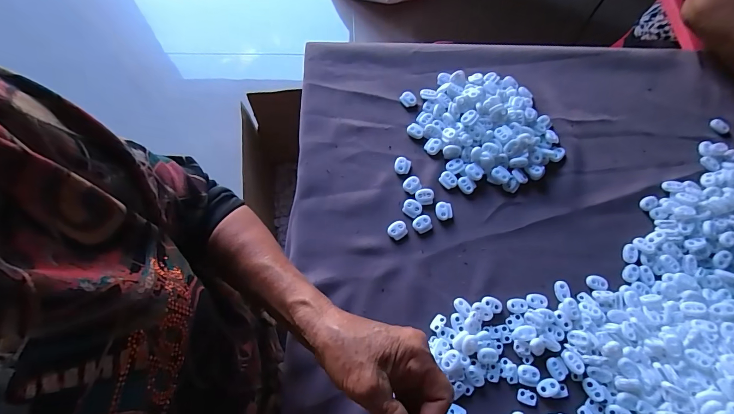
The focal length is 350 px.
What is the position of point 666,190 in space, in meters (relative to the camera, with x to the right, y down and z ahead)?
(0.367, -0.020, 0.432)

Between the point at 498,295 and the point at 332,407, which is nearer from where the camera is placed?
the point at 332,407

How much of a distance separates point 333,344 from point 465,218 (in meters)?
0.23

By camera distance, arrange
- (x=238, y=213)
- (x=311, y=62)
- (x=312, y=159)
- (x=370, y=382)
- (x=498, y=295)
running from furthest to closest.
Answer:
(x=311, y=62)
(x=312, y=159)
(x=498, y=295)
(x=238, y=213)
(x=370, y=382)

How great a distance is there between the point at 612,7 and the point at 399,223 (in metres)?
1.58

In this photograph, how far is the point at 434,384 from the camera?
0.24m

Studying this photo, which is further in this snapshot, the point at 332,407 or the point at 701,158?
the point at 701,158

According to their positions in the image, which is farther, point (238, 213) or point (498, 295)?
point (498, 295)

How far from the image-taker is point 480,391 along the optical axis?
356 mm

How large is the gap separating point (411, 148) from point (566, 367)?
0.962ft

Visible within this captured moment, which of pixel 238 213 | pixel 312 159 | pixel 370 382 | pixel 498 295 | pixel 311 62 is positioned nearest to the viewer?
pixel 370 382

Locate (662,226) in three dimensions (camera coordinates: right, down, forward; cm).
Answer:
(34.7, 2.3, 41.3)

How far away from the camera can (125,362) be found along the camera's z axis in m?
0.20

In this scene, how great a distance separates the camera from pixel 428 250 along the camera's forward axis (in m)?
0.40

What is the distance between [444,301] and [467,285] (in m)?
0.03

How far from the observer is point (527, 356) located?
36.5cm

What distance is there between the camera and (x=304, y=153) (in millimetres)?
441

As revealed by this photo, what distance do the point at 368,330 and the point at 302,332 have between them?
0.05m

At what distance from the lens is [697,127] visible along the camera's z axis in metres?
0.47

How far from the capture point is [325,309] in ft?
0.88

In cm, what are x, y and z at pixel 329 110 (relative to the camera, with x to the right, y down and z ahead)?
(-5.0, -12.7, 46.1)

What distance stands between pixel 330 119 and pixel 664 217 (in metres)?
0.42

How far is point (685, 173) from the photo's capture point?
445 mm
